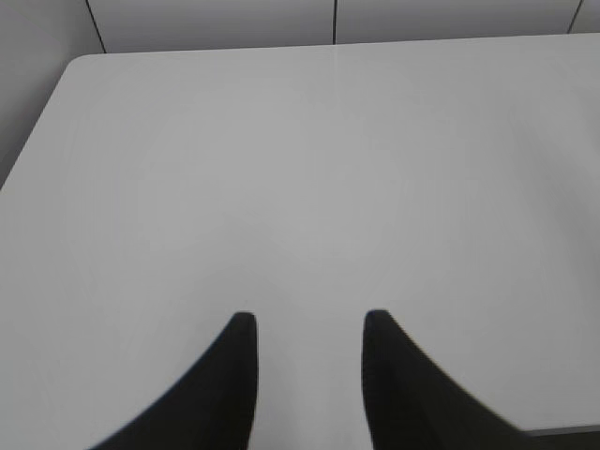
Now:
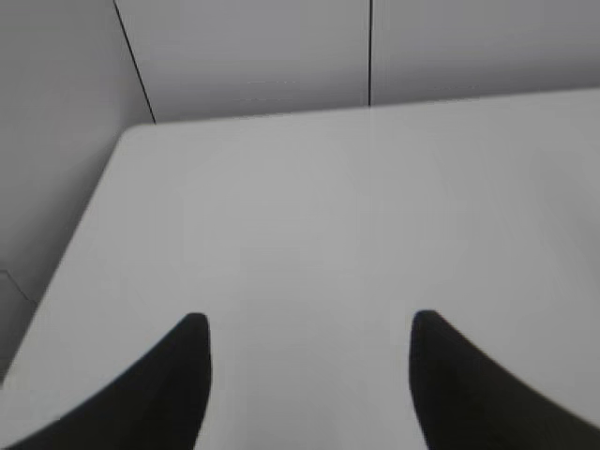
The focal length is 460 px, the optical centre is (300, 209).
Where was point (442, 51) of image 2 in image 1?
out of view
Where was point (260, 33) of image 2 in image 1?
out of view
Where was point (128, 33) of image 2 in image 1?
out of view
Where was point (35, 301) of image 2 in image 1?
out of view
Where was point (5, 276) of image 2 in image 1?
out of view
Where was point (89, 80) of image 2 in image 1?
out of view
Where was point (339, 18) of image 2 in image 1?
out of view
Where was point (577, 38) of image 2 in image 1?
out of view
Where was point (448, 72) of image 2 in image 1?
out of view
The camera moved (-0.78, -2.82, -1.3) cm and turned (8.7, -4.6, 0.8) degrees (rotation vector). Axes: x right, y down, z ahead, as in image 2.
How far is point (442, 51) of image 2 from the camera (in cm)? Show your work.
In image 1: out of view, so can't triangulate
Estimated depth ≈ 71.1 cm
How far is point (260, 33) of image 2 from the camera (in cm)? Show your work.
In image 1: out of view, so can't triangulate
Estimated depth ≈ 70.3 cm
